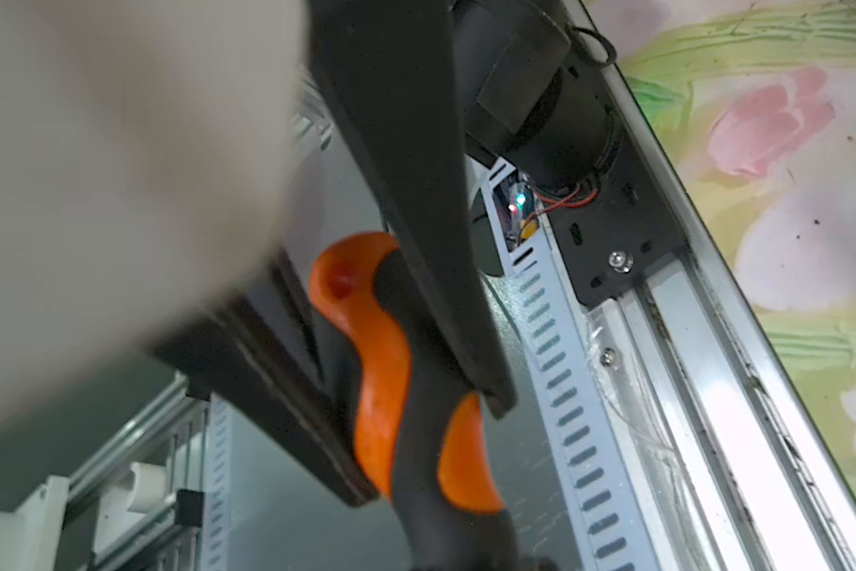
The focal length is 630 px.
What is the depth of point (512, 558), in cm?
10.2
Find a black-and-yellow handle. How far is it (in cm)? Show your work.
Pixel: (416, 437)
Endpoints: (382, 493), (487, 463)
Size in the image = √((487 − 382)² + (493 − 463)²) = 109 px
Real size ≈ 1.8 cm
Depth = focal length × real size ÷ size in the image = 630 × 1.8 ÷ 109 = 10.4 cm
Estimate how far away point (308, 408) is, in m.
0.103
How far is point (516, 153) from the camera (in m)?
0.380
